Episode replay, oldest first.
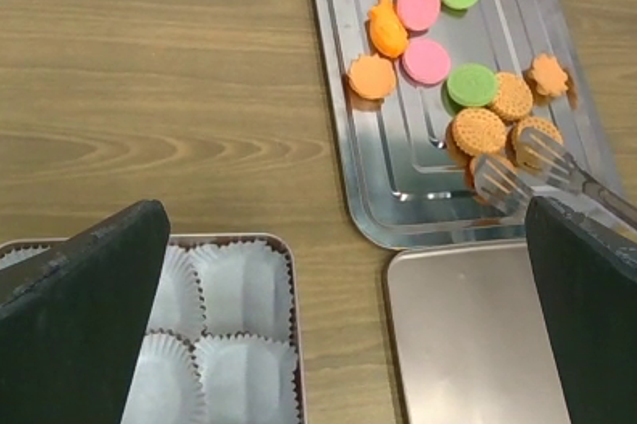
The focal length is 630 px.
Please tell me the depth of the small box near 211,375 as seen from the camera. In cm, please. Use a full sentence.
The camera sees the small box near 211,375 at a depth of 37.7 centimetres.
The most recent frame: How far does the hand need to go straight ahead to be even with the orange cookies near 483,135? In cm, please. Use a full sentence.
The forward offset of the orange cookies near 483,135 from the gripper's fingertips along the approach axis is 25.6 centimetres.
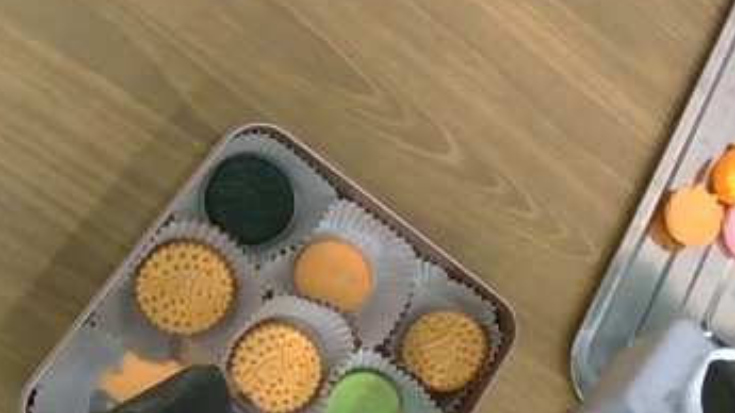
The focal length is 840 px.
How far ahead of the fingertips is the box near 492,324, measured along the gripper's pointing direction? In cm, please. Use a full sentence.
In the pointing direction, the distance still to close between the jaws and the box near 492,324 is 19.8 centimetres.
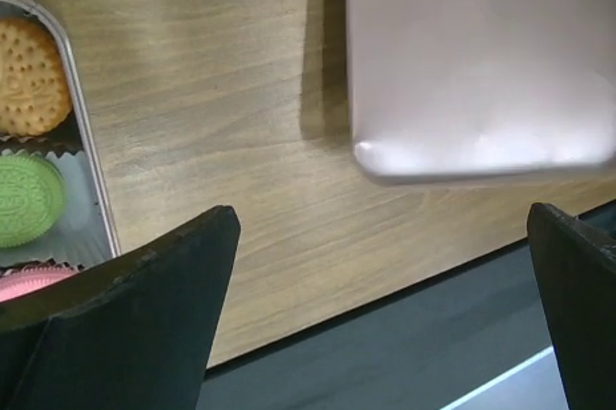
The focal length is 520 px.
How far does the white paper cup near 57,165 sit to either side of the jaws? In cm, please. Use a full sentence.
The side offset from the fingertips to the white paper cup near 57,165 works out to 14.2 centimetres to the left.
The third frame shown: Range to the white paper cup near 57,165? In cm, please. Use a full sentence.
Looking through the camera, the white paper cup near 57,165 is about 22.8 centimetres away.
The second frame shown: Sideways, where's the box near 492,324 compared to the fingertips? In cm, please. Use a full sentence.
The left-right offset of the box near 492,324 with respect to the end effector is 1.5 centimetres to the right.
